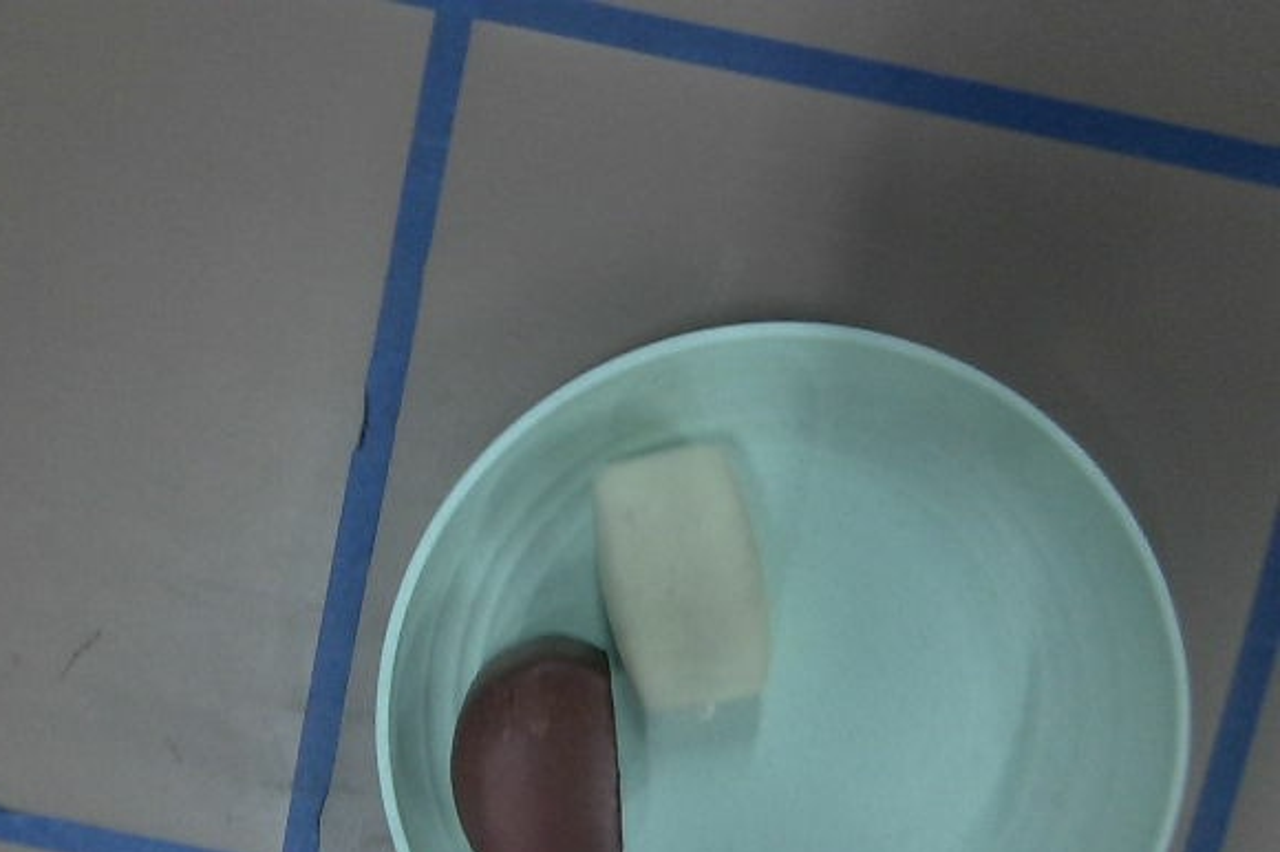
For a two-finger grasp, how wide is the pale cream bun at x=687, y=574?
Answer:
About 4 centimetres.
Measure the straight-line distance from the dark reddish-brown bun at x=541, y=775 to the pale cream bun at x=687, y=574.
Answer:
About 6 centimetres.
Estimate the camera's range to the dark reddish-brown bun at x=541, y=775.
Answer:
About 24 centimetres.
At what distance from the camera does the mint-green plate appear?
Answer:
About 27 centimetres.
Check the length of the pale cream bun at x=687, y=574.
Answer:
About 7 centimetres.
